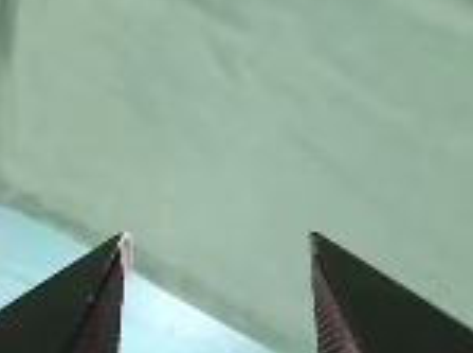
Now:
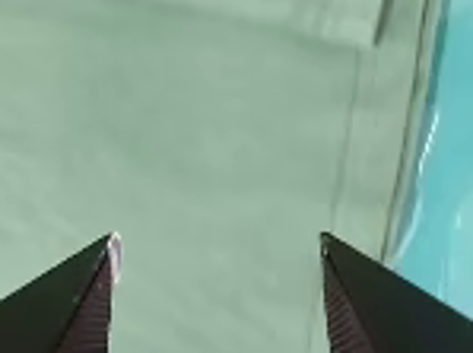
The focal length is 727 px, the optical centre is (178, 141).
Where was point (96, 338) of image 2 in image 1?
on the gripper
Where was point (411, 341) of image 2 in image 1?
on the gripper
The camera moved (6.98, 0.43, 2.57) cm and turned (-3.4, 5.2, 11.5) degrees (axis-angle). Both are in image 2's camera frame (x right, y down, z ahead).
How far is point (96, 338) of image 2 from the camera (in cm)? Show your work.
Match in image 1: it moves with the camera, so can't triangulate
Estimated depth: about 14.9 cm
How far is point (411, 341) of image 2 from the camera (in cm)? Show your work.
Match in image 1: it moves with the camera, so can't triangulate
Estimated depth: about 11.2 cm
